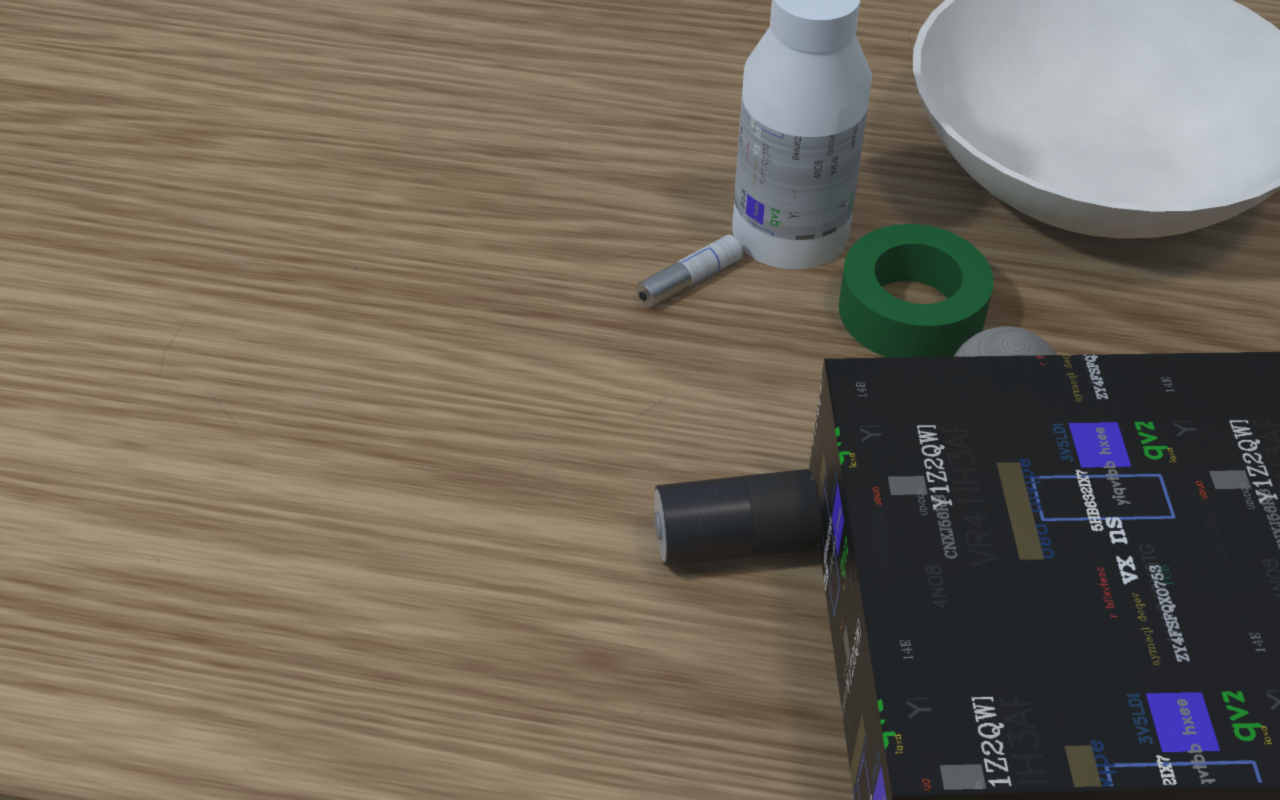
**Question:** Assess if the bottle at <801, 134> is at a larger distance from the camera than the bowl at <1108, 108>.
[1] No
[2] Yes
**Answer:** 1

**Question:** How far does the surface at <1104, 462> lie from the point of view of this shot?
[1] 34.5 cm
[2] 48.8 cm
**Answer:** 2

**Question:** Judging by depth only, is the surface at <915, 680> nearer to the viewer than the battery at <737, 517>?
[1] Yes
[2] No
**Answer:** 1

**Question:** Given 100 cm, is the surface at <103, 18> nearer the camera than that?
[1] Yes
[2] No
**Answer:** 1

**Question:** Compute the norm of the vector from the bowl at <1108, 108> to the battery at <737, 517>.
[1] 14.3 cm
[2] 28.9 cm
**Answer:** 2

